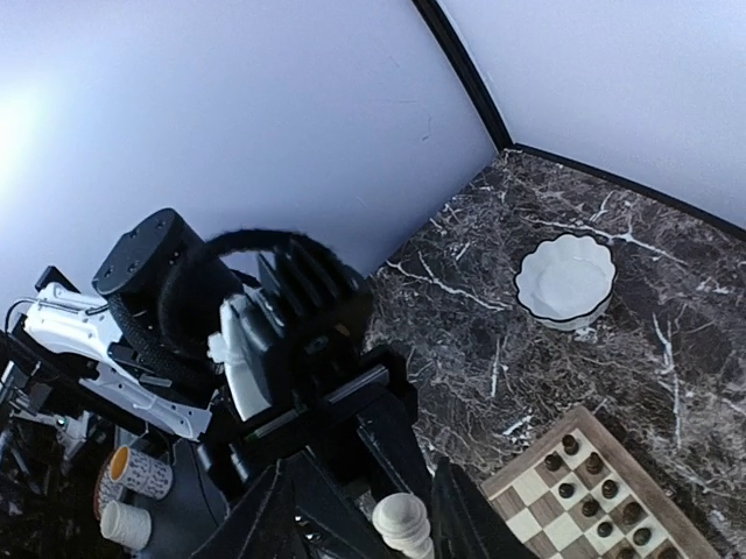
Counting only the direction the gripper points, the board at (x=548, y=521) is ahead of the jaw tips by 123 millimetres.
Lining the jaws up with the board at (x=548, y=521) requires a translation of 185 millimetres to the right and 266 millimetres down.
